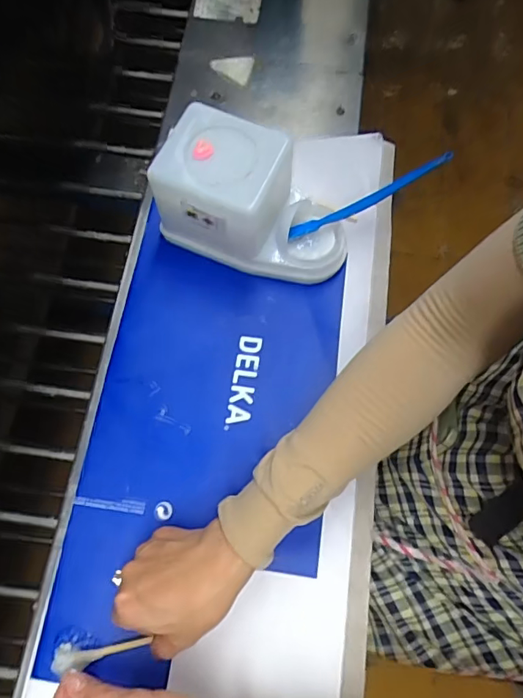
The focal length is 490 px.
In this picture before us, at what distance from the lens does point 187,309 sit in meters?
0.503

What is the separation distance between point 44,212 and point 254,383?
539mm

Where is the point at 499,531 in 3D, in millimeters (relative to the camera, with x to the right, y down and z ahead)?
(179, 137, 368)

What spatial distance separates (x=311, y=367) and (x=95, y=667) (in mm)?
311

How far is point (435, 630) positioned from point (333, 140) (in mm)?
494

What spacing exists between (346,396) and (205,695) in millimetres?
262

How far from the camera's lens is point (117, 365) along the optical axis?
48.5cm

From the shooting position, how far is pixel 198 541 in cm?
35.7

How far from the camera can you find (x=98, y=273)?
88.6 cm

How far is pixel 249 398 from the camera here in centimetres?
46.5

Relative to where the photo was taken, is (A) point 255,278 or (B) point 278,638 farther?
(A) point 255,278

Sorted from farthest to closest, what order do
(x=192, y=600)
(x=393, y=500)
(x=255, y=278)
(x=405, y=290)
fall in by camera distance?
(x=405, y=290)
(x=255, y=278)
(x=393, y=500)
(x=192, y=600)

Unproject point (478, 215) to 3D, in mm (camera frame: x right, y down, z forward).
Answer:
(701, -431, 1579)

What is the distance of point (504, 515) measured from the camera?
36.8cm

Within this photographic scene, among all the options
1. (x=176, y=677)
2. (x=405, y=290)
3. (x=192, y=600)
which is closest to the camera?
(x=192, y=600)

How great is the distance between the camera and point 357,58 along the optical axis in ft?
2.115

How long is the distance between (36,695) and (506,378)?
46.1 cm

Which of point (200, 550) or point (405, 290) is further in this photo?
point (405, 290)

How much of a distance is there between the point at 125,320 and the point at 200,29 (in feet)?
1.463

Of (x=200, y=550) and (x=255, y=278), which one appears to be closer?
(x=200, y=550)

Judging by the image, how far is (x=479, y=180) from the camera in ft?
5.040

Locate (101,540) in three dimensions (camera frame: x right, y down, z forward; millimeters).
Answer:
(-141, 167, 429)

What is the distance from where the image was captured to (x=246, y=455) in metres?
0.445
